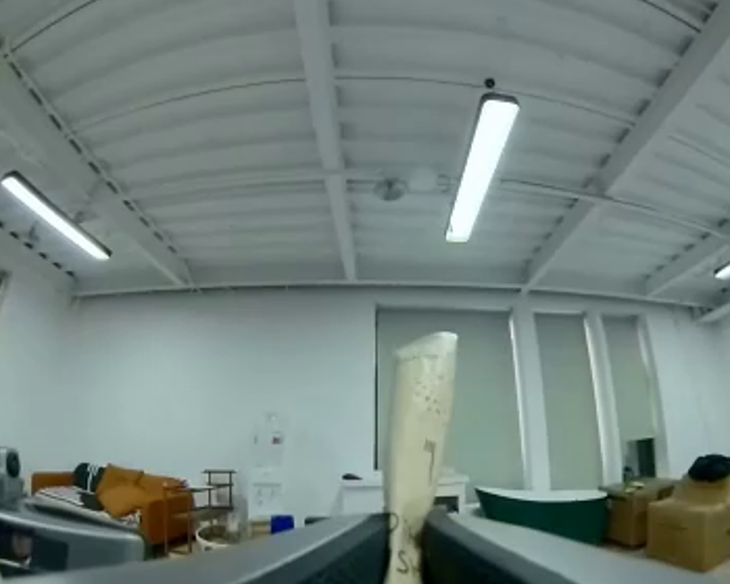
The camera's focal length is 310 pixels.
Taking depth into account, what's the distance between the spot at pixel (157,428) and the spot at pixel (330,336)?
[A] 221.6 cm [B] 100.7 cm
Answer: A
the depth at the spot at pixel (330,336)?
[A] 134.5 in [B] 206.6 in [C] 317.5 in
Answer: A
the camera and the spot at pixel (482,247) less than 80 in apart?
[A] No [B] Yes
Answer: A
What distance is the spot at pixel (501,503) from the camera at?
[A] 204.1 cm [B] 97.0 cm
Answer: A
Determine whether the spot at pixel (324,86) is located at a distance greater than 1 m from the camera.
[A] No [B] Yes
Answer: B
